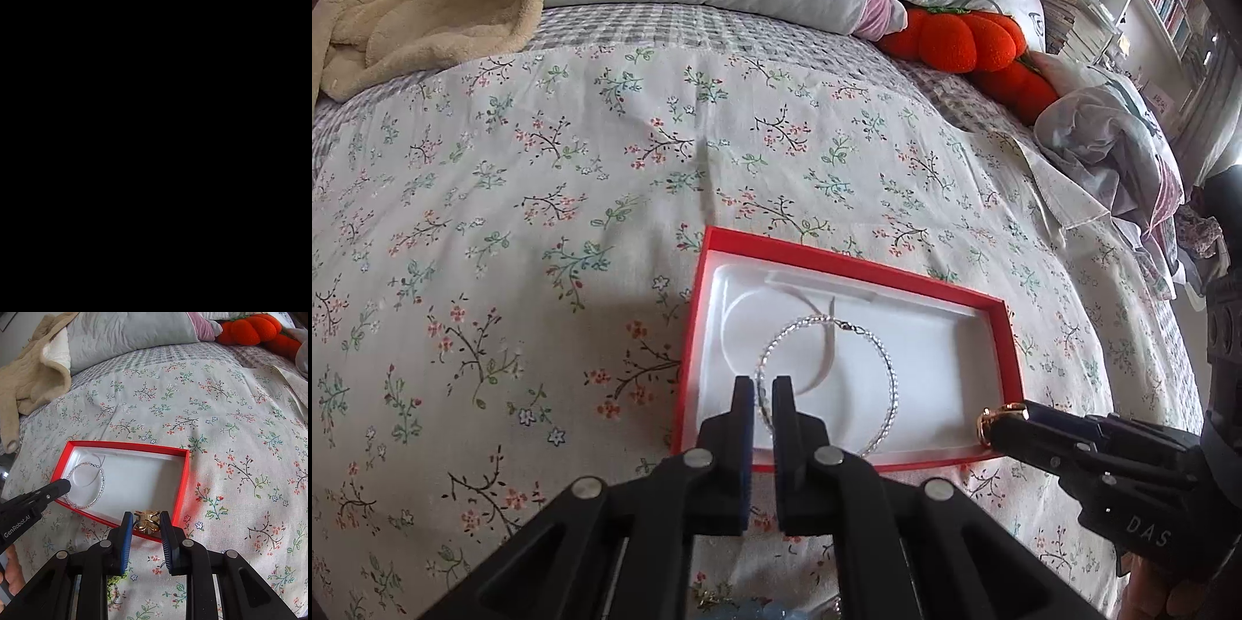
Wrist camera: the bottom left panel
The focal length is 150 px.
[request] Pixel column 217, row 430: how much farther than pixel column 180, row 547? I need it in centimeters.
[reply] 13.3 centimeters
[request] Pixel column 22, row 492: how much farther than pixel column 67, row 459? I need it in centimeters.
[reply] 8.3 centimeters
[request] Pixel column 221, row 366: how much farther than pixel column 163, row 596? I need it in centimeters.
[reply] 14.9 centimeters
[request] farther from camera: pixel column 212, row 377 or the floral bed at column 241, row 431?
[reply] pixel column 212, row 377
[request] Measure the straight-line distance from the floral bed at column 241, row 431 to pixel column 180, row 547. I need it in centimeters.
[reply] 19.8 centimeters
